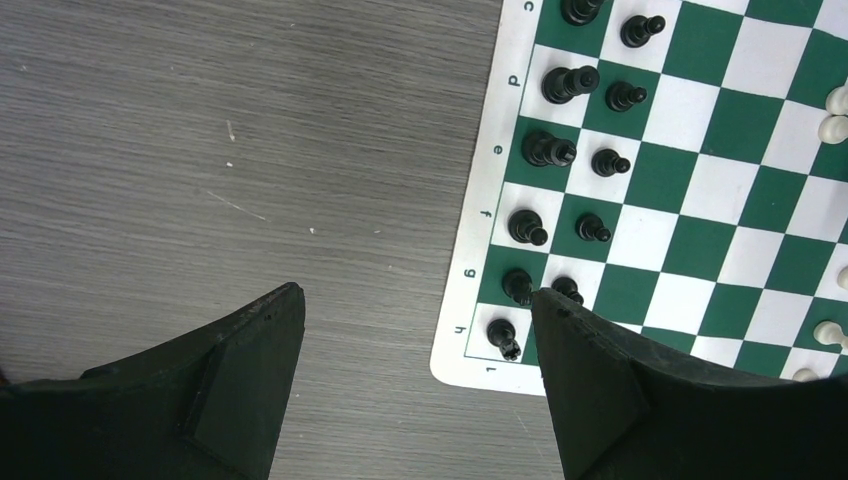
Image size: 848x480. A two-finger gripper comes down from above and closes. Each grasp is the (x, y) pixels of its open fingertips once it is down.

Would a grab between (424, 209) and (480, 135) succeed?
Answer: No

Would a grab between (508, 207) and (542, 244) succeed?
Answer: Yes

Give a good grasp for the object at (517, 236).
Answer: [[495, 196], [554, 254]]

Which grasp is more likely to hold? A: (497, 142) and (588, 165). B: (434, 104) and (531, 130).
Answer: A

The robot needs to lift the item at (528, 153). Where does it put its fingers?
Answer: [[492, 149], [596, 152]]

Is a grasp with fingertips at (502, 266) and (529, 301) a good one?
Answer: Yes

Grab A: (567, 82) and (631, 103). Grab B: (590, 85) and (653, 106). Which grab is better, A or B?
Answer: B

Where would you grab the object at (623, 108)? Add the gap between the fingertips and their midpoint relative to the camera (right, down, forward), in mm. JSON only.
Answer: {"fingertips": [[595, 104], [649, 91]], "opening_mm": 31, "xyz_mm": [108, -78, 233]}

